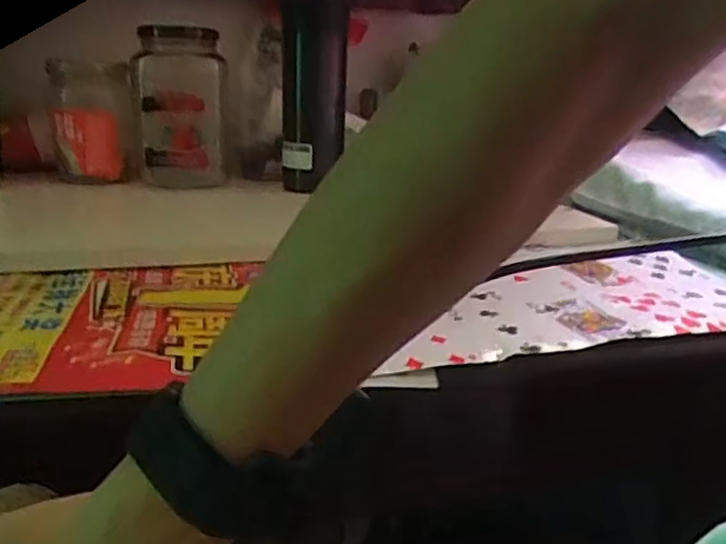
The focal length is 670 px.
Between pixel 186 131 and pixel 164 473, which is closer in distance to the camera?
pixel 164 473

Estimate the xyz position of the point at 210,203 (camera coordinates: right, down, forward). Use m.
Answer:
(-0.172, -0.078, 0.751)

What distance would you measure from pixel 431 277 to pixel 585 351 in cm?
21.5

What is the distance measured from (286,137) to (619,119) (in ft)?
1.81

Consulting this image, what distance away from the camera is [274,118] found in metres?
0.84

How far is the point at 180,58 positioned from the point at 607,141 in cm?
57.8

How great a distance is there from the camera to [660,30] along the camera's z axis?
17.9 cm

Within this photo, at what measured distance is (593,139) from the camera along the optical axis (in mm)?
203

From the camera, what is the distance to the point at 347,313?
207 millimetres

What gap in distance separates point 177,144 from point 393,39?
37.4cm

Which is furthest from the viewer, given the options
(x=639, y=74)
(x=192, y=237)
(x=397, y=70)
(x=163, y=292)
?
(x=397, y=70)

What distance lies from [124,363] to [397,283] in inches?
7.74

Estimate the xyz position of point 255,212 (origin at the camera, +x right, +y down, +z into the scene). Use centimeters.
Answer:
(-12.3, -6.8, 76.3)

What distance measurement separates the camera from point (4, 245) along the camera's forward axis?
49.4cm

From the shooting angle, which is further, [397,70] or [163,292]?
[397,70]

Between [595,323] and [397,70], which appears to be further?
[397,70]

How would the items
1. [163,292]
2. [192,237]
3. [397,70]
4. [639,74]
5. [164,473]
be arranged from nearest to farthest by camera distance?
[639,74] < [164,473] < [163,292] < [192,237] < [397,70]

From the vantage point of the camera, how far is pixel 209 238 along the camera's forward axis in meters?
0.78

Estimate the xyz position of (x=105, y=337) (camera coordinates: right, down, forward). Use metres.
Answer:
(-0.147, 0.037, 0.380)

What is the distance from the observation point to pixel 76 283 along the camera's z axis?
1.549 feet

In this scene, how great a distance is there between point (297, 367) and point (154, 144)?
0.56m

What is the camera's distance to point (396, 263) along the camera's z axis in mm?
202

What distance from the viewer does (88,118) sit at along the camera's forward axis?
27.05 inches
